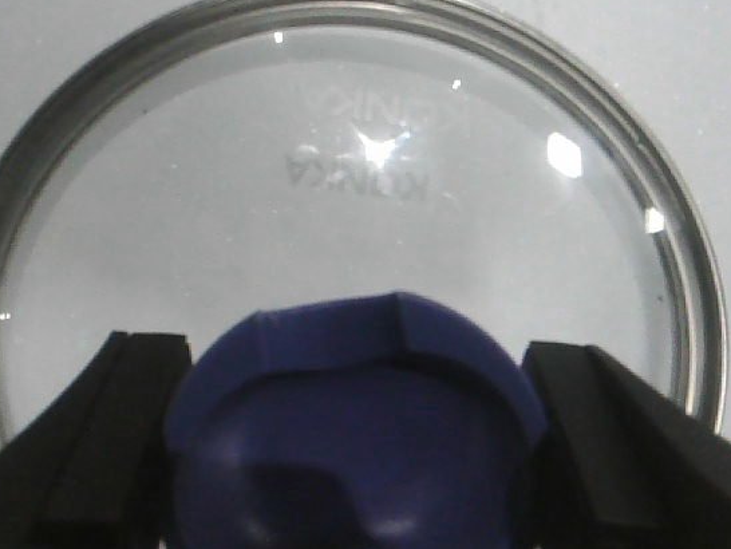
Euclidean pixel (386, 162)–pixel (213, 512) (centimeters): 8.8
pixel (280, 534) to pixel (662, 241) dist (centimeters): 11.2
depth to pixel (662, 241) (centimeters): 15.6
camera range to pixel (172, 442) (centimeters): 9.0
extra camera distance pixel (386, 162) compared to pixel (336, 544) (centimeters): 6.1
pixel (141, 344) range from camera (centimeters): 10.2
